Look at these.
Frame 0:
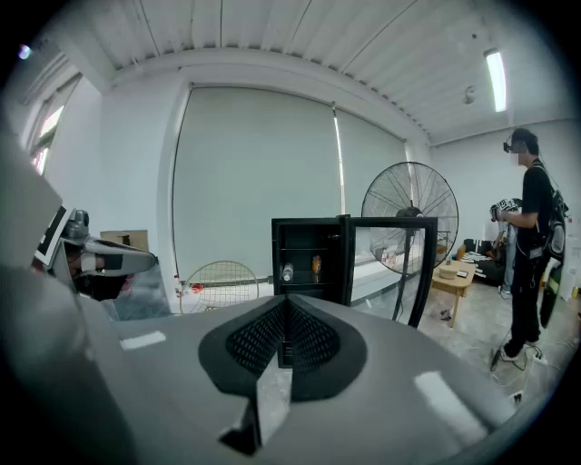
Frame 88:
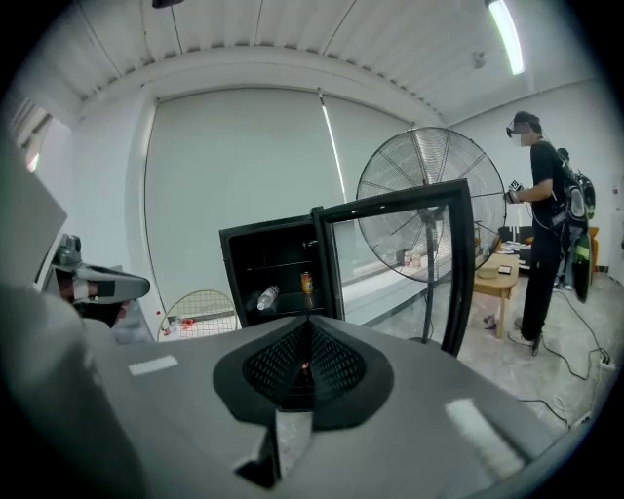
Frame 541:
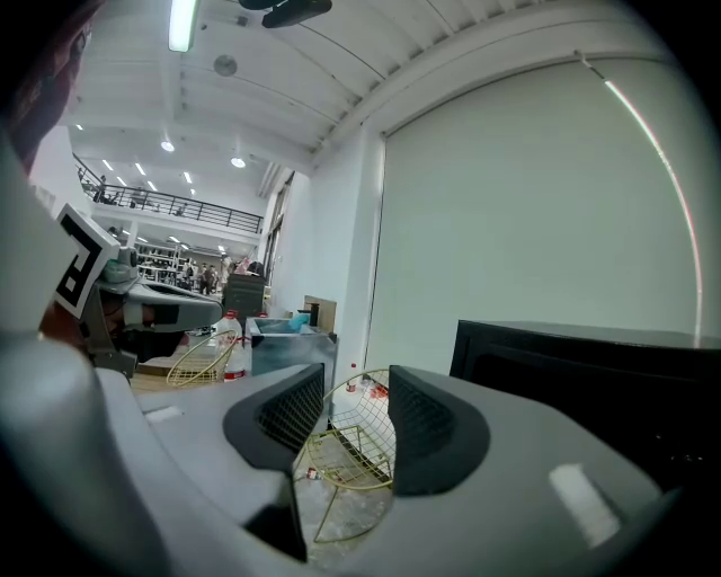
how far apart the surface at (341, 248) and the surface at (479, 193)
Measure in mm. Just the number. 903
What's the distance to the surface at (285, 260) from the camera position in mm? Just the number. 2164
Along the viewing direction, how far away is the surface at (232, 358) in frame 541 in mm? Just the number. 1030
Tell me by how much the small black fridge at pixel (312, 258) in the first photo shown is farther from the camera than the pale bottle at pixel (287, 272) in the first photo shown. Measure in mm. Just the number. 143
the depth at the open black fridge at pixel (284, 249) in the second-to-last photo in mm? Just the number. 753
